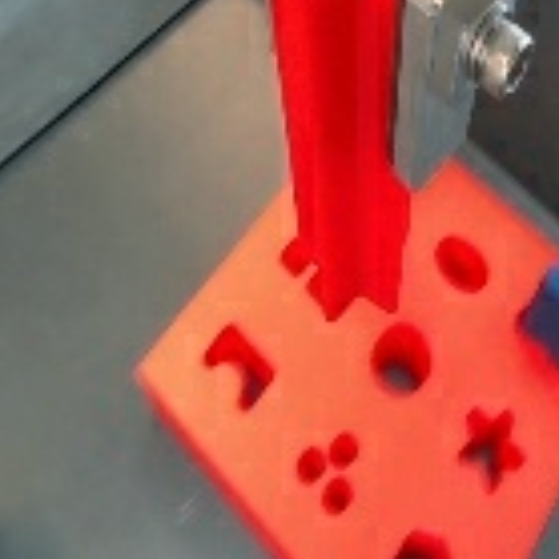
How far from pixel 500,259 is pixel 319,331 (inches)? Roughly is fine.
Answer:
Best guess: 5 inches.
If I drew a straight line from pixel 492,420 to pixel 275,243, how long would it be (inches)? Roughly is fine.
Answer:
They're about 6 inches apart.
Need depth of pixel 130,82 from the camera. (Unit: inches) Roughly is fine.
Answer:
It's 22 inches away.
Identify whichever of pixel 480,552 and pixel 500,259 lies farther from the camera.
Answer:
The farther one is pixel 500,259.
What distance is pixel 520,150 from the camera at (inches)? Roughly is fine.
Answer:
Roughly 19 inches.
